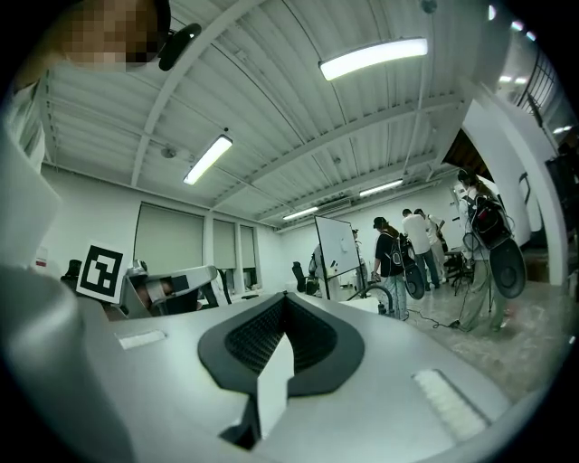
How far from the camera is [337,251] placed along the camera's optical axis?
1.925 meters

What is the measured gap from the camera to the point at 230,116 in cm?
133.1

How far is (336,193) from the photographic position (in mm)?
3272

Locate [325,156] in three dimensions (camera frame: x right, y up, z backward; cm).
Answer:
(69.3, 131.1, -230.3)

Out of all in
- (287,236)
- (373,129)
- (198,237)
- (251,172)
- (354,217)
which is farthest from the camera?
(287,236)

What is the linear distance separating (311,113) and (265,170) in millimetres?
1200

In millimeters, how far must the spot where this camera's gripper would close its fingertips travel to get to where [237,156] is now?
2410

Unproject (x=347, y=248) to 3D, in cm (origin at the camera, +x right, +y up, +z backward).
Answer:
(100.7, -33.7, -216.2)

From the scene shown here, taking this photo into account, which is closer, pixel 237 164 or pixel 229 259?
pixel 237 164

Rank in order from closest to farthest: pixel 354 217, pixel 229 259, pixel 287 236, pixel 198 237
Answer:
pixel 198 237 < pixel 229 259 < pixel 354 217 < pixel 287 236

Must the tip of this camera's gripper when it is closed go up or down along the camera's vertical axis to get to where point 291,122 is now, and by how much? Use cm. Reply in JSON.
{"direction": "up", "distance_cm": 146.8}

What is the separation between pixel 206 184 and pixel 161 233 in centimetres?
154.1

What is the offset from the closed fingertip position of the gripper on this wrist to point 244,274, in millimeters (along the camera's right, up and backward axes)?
(-1305, -1371, -3866)

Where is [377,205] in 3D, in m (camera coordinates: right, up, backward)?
(2.798, 0.695, -3.772)

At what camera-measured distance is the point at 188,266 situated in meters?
2.726

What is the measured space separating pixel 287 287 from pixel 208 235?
10.095 feet

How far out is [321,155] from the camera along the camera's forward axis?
2244 mm

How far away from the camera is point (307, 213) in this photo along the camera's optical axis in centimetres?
437.9

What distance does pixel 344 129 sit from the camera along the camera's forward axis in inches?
64.01

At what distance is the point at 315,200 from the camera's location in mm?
3554

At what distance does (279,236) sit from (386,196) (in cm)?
392.4

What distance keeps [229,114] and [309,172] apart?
6.054 feet

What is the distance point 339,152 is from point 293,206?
6.501 feet

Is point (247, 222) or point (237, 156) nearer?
point (237, 156)

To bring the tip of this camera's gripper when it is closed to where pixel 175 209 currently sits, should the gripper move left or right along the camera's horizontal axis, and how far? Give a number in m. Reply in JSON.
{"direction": "left", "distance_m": 2.550}

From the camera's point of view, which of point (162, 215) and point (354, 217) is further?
point (354, 217)

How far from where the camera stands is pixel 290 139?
73.34 inches
